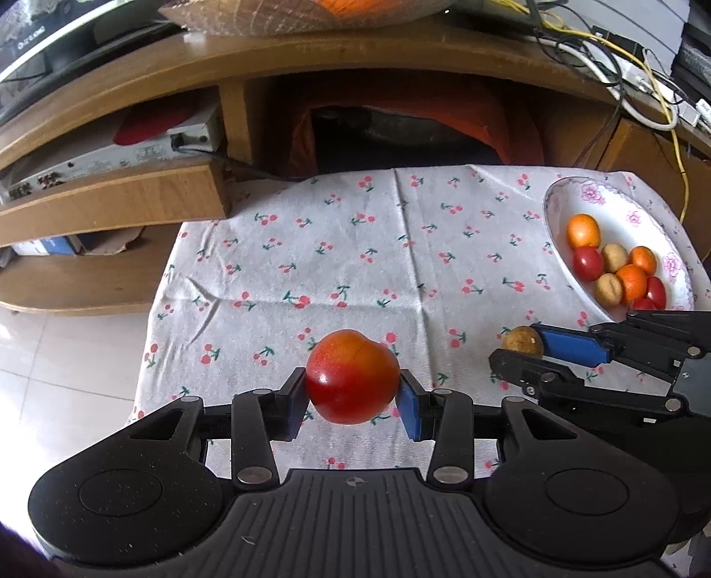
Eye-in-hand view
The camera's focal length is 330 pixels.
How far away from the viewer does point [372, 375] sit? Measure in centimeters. I'd estimate 12.7cm.
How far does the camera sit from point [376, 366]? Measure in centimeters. Roughly 12.9cm.
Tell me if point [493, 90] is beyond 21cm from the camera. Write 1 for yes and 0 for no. 1
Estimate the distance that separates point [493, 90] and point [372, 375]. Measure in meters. ~0.398m
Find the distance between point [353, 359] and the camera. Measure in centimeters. 12.8cm or so.
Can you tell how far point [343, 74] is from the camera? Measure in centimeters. Approximately 30.6cm.
